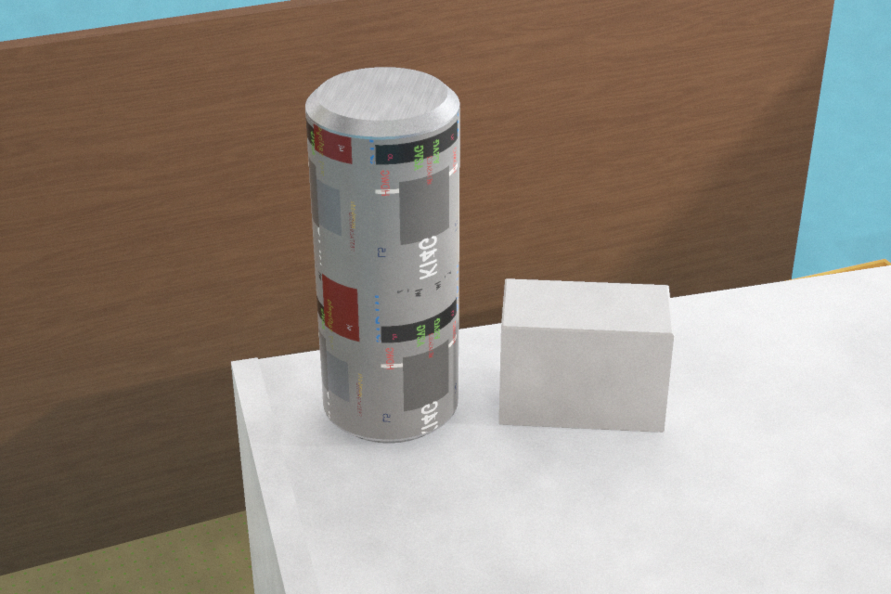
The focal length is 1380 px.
[request] Work out whether the point at [345, 543] or the point at [224, 564] is the more distant one. Tell me briefly.
[reply] Probably the point at [224, 564].
[request] Estimate the distance from the camera to the block at [585, 355]. Roughly is fine. Tell me briefly.
[reply] 51 cm, roughly.
[request] i need the depth for the can at [386, 250]
Roughly is fine. Tell me briefly.
[reply] 47 cm or so.
